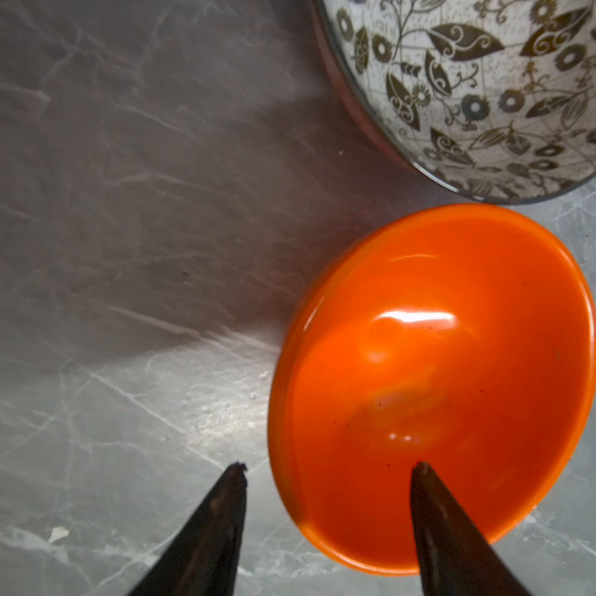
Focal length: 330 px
To point right at the leaf-patterned bowl @ (505,94), the image-frame shift for the gripper is up.
For the fingertips to be even with the orange bowl @ (438,358), the arm must advance 5 centimeters.
The horizontal and vertical correction to target the orange bowl @ (438,358) is 4 centimeters right and 0 centimeters up.
